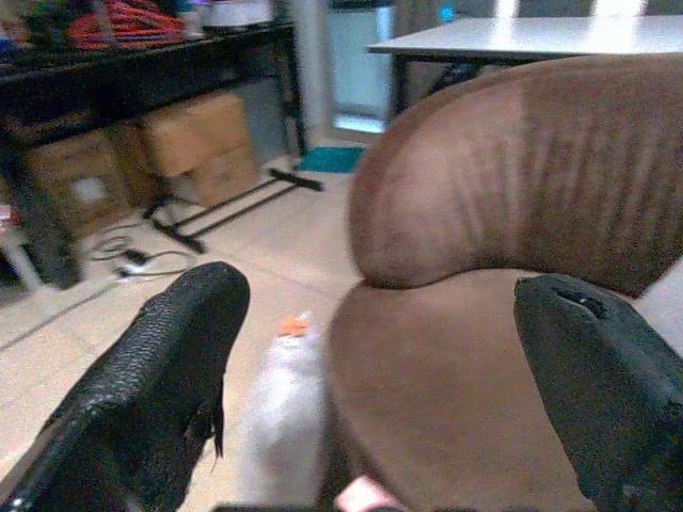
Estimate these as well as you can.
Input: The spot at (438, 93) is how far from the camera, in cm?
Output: 81.7 cm.
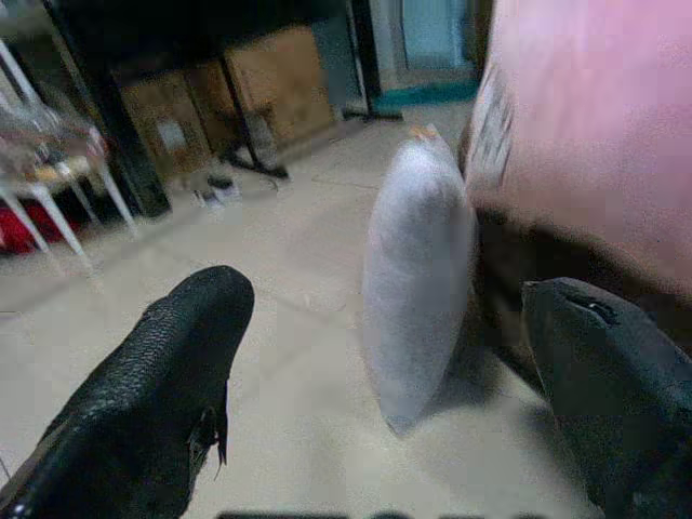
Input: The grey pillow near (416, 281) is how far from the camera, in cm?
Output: 54.6 cm.
